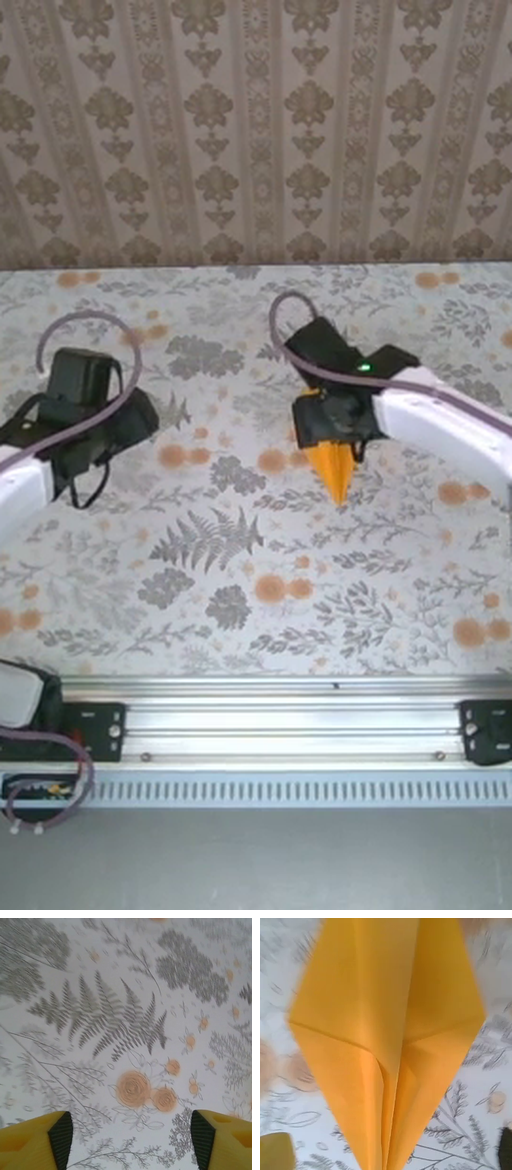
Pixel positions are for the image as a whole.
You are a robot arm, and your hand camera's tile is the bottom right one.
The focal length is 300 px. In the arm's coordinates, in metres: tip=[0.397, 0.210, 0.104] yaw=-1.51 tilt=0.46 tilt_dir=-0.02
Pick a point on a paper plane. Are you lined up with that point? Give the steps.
Paper plane: pixel (389, 1040)
Where the gripper would land: (391, 1102)
Gap right in the image ≈ -0.001 m
Gap up in the image ≈ 0.033 m
Image right, in the arm's axes = (cos(yaw), sin(yaw)) = (cos(-1.51), sin(-1.51)) = (0.061, -0.998)
Image up, in the arm's axes = (-sin(yaw), cos(yaw)) = (0.998, 0.061)
Move = gap right × image right + gap up × image up = -0.001 × (0.061, -0.998) + 0.033 × (0.998, 0.061) = (0.033, 0.003) m
New position = tip + move = (0.397, 0.210) + (0.033, 0.003) = (0.430, 0.213) m
Length of the move = √(0.033² + 0.003²) = 0.033 m
Lined up (within 0.02 m)? 0.033 ≥ 0.02, so no
